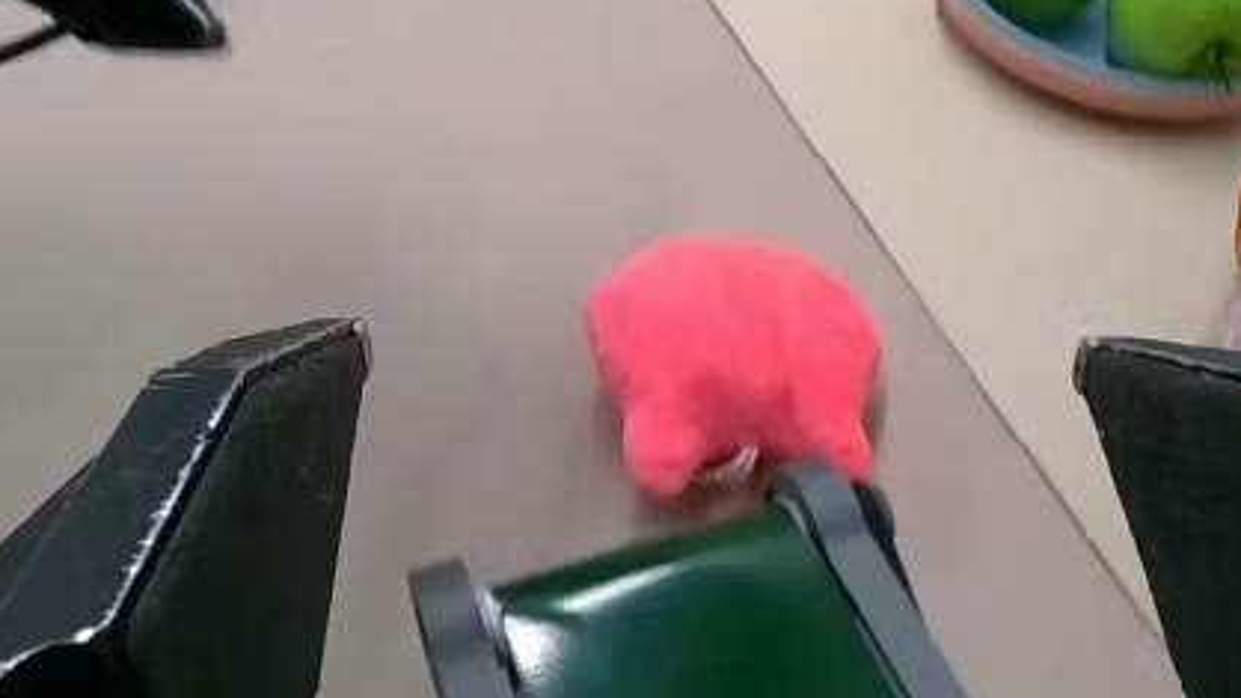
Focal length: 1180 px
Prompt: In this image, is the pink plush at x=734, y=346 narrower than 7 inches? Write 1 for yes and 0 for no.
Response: 1

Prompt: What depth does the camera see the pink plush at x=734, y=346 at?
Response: 35.8 centimetres

